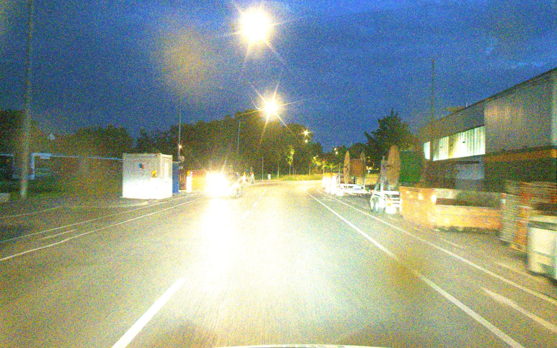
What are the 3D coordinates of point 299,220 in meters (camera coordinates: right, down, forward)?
(0.53, 1.50, 14.87)

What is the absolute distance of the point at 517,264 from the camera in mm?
8813

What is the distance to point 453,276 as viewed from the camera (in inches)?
294

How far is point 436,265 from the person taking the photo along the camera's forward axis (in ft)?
27.3

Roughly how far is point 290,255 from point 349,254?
118 cm

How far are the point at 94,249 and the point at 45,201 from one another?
12.7m

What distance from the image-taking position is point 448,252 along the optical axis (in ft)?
31.8

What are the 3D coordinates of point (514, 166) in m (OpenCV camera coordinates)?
(10.95, -0.19, 22.19)

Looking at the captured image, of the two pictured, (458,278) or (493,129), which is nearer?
(458,278)

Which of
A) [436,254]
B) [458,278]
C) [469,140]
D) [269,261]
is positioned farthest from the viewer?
[469,140]

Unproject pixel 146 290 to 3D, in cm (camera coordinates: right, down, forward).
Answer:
(-183, 153, 630)

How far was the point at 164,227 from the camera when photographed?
13.2m

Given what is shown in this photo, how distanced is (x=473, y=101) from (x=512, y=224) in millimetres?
33002

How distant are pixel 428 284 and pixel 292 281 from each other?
197 centimetres

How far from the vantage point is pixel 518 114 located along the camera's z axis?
2190 cm

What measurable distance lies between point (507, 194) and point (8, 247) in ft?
37.3

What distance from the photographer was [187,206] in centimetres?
2070

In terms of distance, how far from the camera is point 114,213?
17.4 meters

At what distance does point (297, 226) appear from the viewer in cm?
1340

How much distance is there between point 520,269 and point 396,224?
6.60 m

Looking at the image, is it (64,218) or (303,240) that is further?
(64,218)

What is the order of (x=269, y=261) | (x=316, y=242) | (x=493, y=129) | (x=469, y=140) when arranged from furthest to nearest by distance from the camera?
(x=469, y=140)
(x=493, y=129)
(x=316, y=242)
(x=269, y=261)

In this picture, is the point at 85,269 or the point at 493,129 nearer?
the point at 85,269
